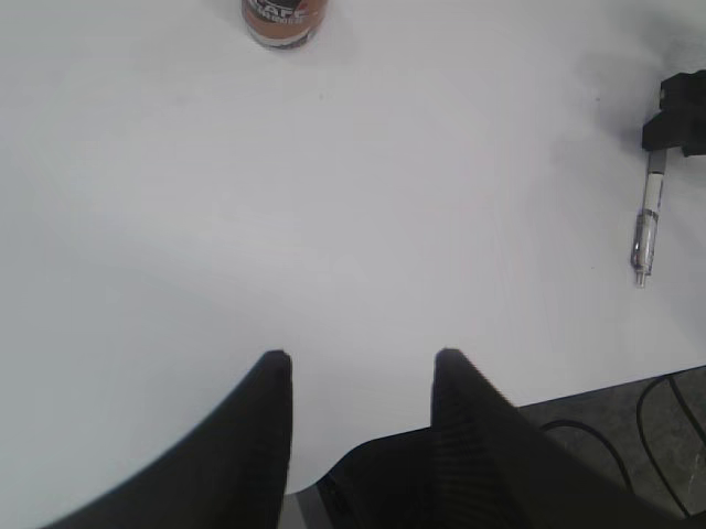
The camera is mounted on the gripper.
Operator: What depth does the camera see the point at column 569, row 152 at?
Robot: 43.9 cm.
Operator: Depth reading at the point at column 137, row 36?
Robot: 37.5 cm.
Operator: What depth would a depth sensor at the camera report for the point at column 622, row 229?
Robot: 44.7 cm.
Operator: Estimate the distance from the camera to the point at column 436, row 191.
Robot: 41.6 cm.
